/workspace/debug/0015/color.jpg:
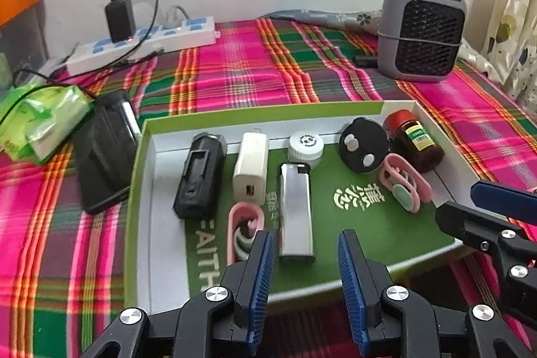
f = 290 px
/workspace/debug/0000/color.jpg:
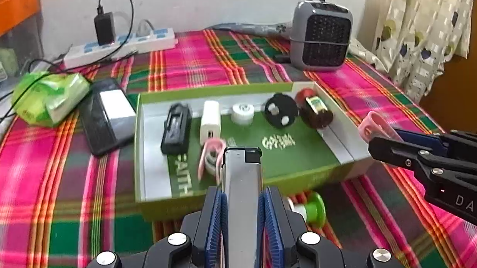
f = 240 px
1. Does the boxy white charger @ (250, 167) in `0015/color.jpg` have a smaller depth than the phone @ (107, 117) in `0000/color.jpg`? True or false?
true
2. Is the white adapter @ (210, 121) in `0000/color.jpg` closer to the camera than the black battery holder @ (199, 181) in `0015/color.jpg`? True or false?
false
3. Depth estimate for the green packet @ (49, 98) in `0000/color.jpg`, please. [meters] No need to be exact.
0.24m
